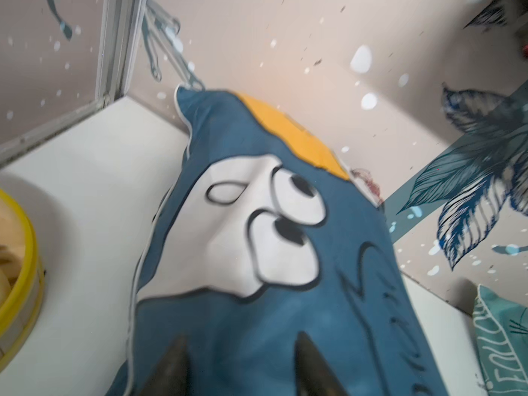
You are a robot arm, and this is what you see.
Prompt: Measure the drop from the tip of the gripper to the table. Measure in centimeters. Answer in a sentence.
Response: To bring its tips level with the table, the hand must descend 18.4 centimeters.

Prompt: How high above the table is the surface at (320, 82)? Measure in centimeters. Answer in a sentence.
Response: Measured up from the table, the surface at (320, 82) is at 18.4 centimeters.

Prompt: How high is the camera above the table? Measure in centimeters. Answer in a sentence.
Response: The camera is 27.7 centimeters above the table.

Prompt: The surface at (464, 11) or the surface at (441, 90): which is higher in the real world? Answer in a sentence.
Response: Of the surface at (464, 11) and the surface at (441, 90), the surface at (464, 11) is higher.

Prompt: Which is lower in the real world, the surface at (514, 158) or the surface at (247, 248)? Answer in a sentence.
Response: The one that's lower is the surface at (247, 248).

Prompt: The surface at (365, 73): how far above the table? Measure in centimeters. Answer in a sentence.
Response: Measured up from the table, the surface at (365, 73) is at 22.7 centimeters.

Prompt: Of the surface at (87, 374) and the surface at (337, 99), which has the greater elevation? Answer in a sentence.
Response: The one that's higher is the surface at (337, 99).

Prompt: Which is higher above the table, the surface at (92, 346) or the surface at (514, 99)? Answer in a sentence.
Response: Of the surface at (92, 346) and the surface at (514, 99), the surface at (514, 99) is higher.

